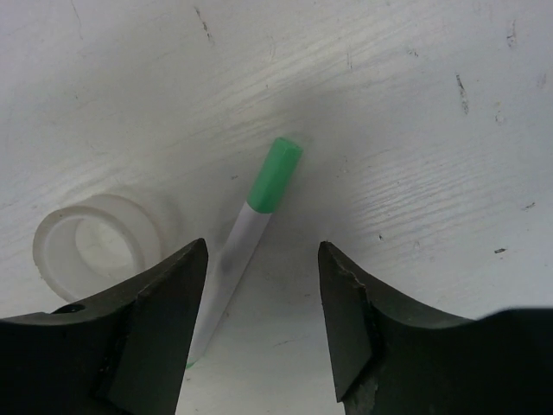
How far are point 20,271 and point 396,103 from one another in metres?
0.196

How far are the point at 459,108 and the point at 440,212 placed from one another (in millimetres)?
42

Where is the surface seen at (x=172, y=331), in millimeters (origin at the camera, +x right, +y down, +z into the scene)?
(-32, 36, 102)

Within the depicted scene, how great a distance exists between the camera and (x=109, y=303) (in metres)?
0.080

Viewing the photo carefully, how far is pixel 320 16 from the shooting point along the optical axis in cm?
12.7

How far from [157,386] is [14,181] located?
129 mm

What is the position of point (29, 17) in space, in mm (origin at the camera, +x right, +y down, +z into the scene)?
(-100, -79, 137)

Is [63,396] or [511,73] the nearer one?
[63,396]

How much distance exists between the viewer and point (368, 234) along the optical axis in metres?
0.148

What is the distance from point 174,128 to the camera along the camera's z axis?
14.3 centimetres

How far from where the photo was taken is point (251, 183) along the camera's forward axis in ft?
0.482

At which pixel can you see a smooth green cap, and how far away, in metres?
(276, 173), 0.137 metres

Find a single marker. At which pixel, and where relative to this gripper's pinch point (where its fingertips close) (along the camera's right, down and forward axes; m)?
(244, 232), offset (-0.008, -0.008, 0.003)

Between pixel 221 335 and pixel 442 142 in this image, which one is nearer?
pixel 442 142

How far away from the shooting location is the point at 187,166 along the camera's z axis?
0.147 meters

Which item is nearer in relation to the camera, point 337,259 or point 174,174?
point 337,259

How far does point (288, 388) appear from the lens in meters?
0.175

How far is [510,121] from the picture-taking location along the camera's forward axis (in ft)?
0.428

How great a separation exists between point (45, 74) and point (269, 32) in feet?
0.318
